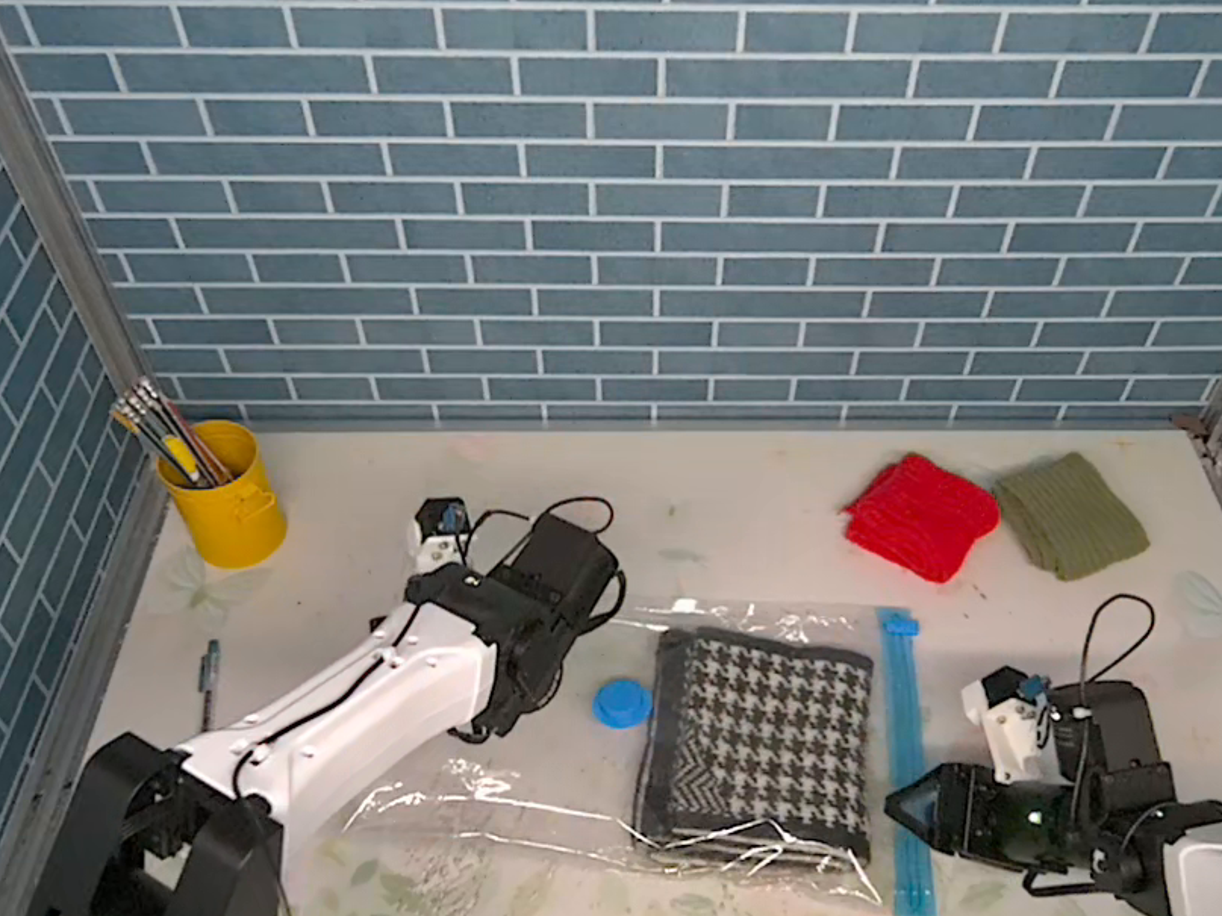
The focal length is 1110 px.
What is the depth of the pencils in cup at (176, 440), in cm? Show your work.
Physical size ≈ 11.6 cm
Edge pixels: (130, 393), (223, 486)
Size in the image = √((223 - 130)² + (486 - 393)²) = 132 px
Distance = focal length × physical size / size in the image = 1110 × 11.6 / 132 = 97.5 cm
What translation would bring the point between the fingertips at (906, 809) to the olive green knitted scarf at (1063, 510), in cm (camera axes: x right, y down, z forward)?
20.0, -24.5, 19.4
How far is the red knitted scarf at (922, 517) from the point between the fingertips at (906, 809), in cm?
31.4
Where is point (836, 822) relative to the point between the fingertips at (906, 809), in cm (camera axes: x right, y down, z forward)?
-5.9, 0.7, -1.4
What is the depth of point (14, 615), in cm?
99.1
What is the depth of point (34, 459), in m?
1.028
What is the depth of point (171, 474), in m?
1.049
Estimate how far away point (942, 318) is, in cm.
115.5
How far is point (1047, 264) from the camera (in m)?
1.110
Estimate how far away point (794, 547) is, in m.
1.131
